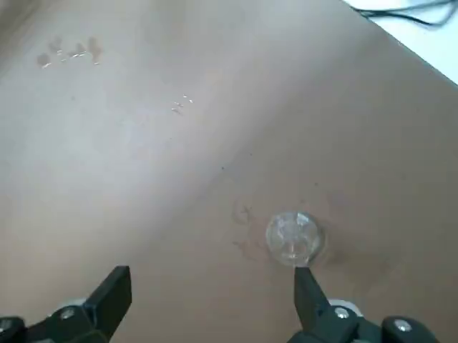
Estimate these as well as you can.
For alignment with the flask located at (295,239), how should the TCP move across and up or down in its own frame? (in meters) right by 0.117 meters and down by 0.092 meters
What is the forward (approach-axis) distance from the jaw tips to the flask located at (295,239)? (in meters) 0.300 meters
